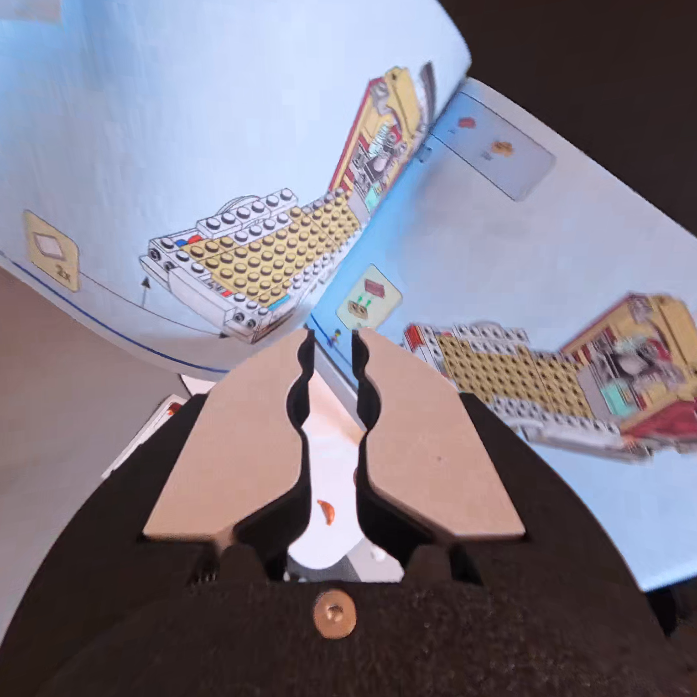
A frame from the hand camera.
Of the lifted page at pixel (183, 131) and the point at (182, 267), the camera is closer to the lifted page at pixel (183, 131).
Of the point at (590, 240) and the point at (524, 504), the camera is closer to the point at (524, 504).
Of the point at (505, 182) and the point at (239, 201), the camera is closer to the point at (239, 201).
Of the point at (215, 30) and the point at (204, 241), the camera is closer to the point at (215, 30).
